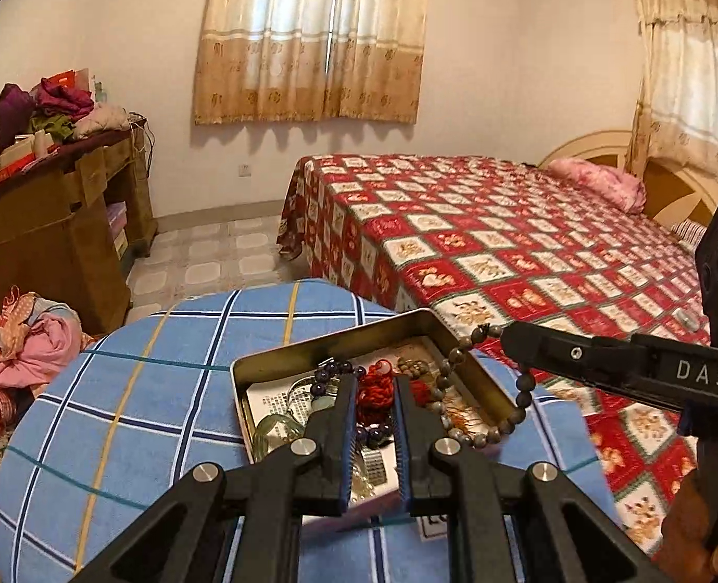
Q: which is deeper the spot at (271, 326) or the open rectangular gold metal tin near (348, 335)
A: The spot at (271, 326) is further away.
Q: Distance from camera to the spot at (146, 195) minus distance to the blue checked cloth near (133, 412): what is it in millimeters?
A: Roughly 1325 mm farther from the camera.
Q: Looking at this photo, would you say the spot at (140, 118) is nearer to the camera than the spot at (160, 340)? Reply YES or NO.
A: NO
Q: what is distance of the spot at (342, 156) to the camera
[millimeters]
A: Around 1194 mm.
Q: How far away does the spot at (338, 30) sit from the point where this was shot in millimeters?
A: Close to 1483 mm.
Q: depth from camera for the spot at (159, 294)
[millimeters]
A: It's about 1318 mm away.
